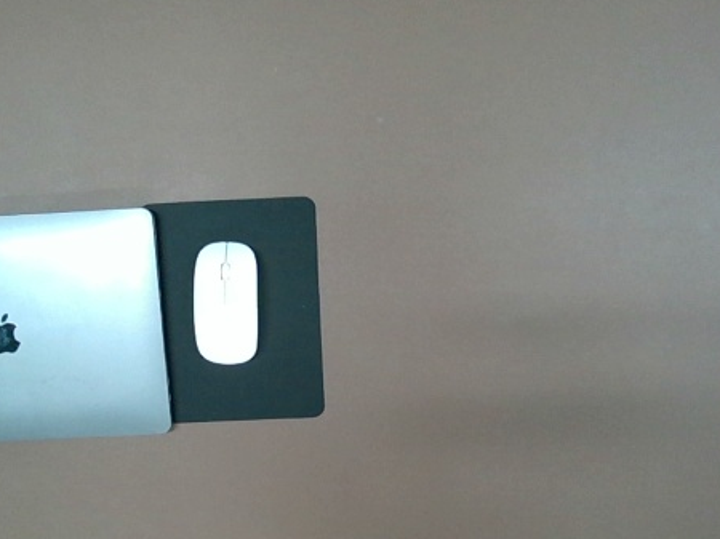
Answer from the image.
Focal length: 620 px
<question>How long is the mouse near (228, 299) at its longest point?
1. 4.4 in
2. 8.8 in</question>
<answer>1</answer>
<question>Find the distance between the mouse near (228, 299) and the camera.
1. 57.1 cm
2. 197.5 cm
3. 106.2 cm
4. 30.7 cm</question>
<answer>1</answer>
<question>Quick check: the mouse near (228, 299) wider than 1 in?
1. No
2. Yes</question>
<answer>2</answer>
